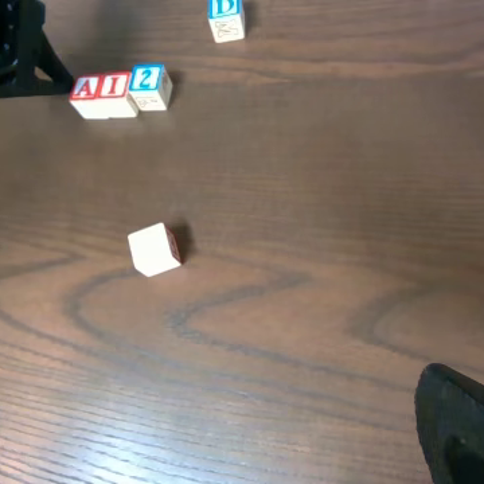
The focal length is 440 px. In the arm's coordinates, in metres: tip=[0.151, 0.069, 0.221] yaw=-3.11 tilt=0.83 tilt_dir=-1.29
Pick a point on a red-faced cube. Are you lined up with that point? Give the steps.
Red-faced cube: pixel (113, 94)
Going straight down, the gripper lands at: (287, 406)
Offset right in the picture ≈ -0.137 m
Offset up in the picture ≈ 0.268 m
Picture right, in the arm's axes = (cos(yaw), sin(yaw)) = (cos(-3.11), sin(-3.11)) = (-1.000, -0.032)
Picture up, in the arm's axes = (-sin(yaw), cos(yaw)) = (0.032, -1.000)
Move = offset right · picture right + offset up · picture up = -0.137 · (-1.000, -0.032) + 0.268 · (0.032, -1.000) = (0.146, -0.264) m
Goal = tip + move = (0.151, 0.069) + (0.146, -0.264) = (0.297, -0.195) m
Length of the move = √(0.146² + (-0.264)²) = 0.302 m
Lined up (within 0.02 m)? 0.302 ≥ 0.02, so no
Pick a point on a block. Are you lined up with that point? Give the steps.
Block: pixel (152, 241)
Going straight down, the gripper lands at: (287, 406)
Offset right in the picture ≈ -0.093 m
Offset up in the picture ≈ 0.121 m
Picture right, in the arm's axes = (cos(yaw), sin(yaw)) = (cos(-3.11), sin(-3.11)) = (-1.000, -0.032)
Picture up, in the arm's axes = (-sin(yaw), cos(yaw)) = (0.032, -1.000)
Move = offset right · picture right + offset up · picture up = -0.093 · (-1.000, -0.032) + 0.121 · (0.032, -1.000) = (0.097, -0.118) m
Goal = tip + move = (0.151, 0.069) + (0.097, -0.118) = (0.248, -0.049) m
Length of the move = √(0.097² + (-0.118)²) = 0.153 m
Lined up (within 0.02 m)? 0.153 ≥ 0.02, so no
